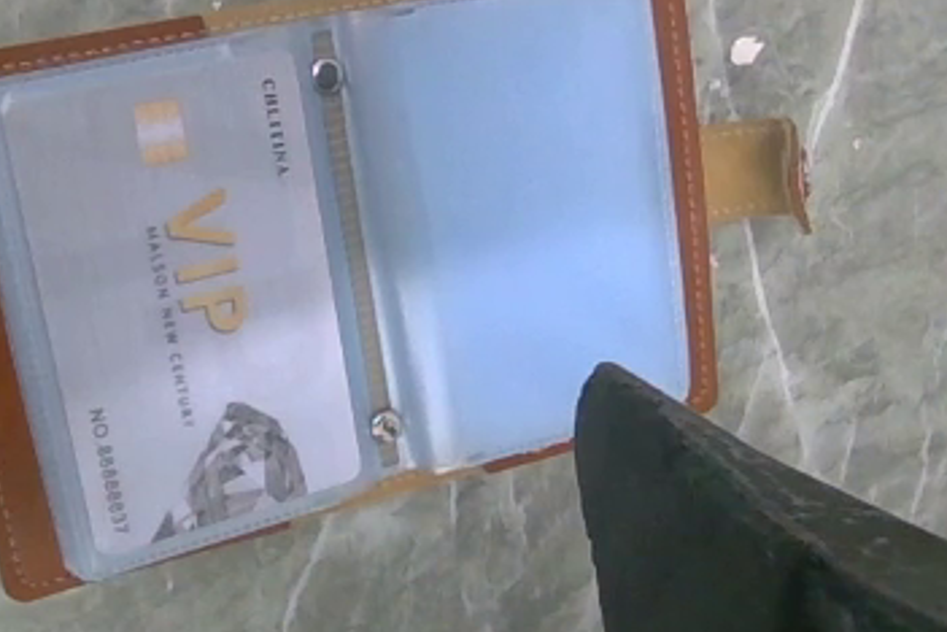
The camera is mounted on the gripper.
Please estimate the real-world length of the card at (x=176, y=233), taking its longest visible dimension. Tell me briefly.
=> It's about 3.5 in long.
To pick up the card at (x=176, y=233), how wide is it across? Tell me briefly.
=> Around 2.1 in, I'd say.
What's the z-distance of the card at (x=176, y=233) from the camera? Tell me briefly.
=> The depth is 8.4 in.
